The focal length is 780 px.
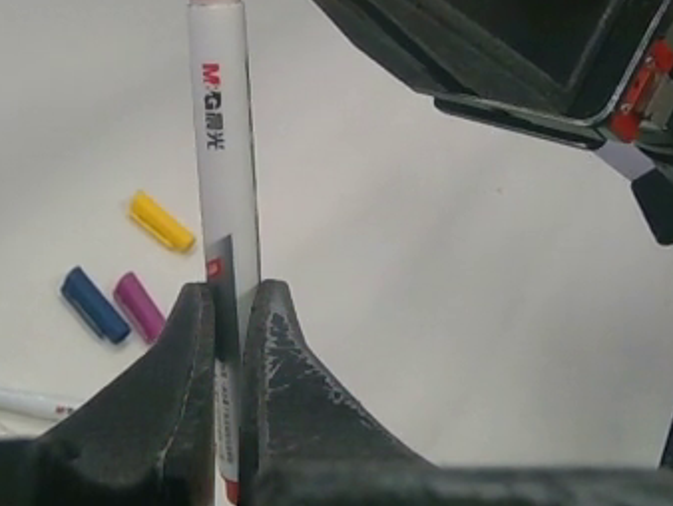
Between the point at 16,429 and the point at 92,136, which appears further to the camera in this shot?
the point at 92,136

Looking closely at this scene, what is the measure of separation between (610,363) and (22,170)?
1.239ft

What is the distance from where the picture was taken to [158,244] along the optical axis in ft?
1.353

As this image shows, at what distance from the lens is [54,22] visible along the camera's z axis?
481 millimetres

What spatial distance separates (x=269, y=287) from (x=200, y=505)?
2.66 inches

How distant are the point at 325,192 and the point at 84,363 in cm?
20.1

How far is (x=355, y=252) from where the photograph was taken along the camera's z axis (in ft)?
1.562

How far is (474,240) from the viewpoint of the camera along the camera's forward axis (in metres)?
0.535

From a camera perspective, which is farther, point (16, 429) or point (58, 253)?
point (58, 253)

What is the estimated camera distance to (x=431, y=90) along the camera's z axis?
6.86 inches

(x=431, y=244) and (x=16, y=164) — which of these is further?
(x=431, y=244)

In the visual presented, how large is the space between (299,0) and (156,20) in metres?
0.146

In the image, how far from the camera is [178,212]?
17.04 inches

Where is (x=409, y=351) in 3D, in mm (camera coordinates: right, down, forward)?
(40, 54, 447)

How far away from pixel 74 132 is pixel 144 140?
0.135 feet

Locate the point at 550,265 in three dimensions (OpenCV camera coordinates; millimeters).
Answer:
(147, 8, 552)

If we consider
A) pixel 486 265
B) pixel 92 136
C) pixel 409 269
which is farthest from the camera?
pixel 486 265

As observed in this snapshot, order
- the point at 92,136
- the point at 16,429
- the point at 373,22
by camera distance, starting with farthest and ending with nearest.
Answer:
the point at 92,136 → the point at 16,429 → the point at 373,22

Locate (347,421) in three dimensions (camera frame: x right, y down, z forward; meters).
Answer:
(0.001, 0.019, 0.090)

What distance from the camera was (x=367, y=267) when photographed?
18.61 inches

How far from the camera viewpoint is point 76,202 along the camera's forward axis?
405 millimetres

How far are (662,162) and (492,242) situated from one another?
32.1 cm

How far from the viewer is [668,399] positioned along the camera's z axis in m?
0.521
